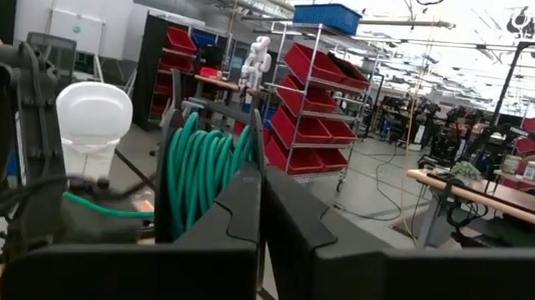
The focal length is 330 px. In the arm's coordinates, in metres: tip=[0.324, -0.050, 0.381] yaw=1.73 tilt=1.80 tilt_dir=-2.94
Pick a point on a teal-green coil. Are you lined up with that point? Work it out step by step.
Teal-green coil: pixel (199, 169)
Where the gripper would land if it went straight down: (262, 176)
Offset right in the picture ≈ -0.021 m
Offset up in the picture ≈ -0.003 m
Picture right, in the arm's axes = (cos(yaw), sin(yaw)) = (cos(1.73), sin(1.73)) = (-0.159, 0.987)
Picture up, in the arm's axes = (-sin(yaw), cos(yaw)) = (-0.987, -0.159)
Move = offset right × picture right + offset up × picture up = -0.021 × (-0.159, 0.987) + (-0.003) × (-0.987, -0.159) = (0.006, -0.020) m
Target = tip + move = (0.324, -0.050) + (0.006, -0.020) = (0.330, -0.070) m
Length of the move = √(0.006² + (-0.020)²) = 0.021 m
Lined up (within 0.02 m)? 0.021 ≥ 0.02, so no
